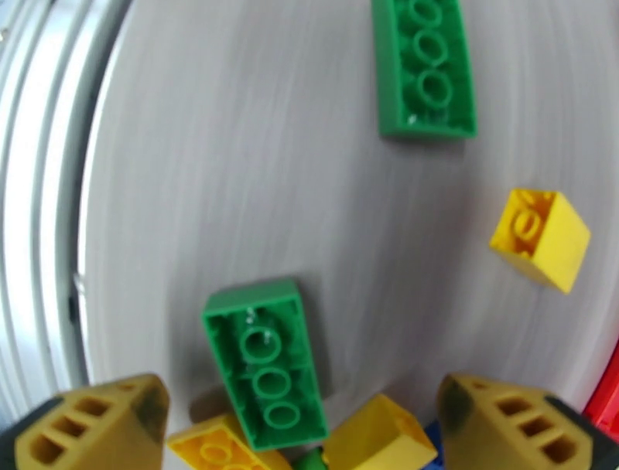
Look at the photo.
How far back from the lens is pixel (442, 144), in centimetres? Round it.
12 centimetres.
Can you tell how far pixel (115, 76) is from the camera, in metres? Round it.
0.10 metres.
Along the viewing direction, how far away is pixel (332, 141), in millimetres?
Its depth is about 114 millimetres.
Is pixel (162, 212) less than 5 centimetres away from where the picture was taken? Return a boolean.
false
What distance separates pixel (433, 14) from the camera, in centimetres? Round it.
Maybe 9 centimetres.
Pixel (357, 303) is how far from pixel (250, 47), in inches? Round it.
Best guess: 4 inches.
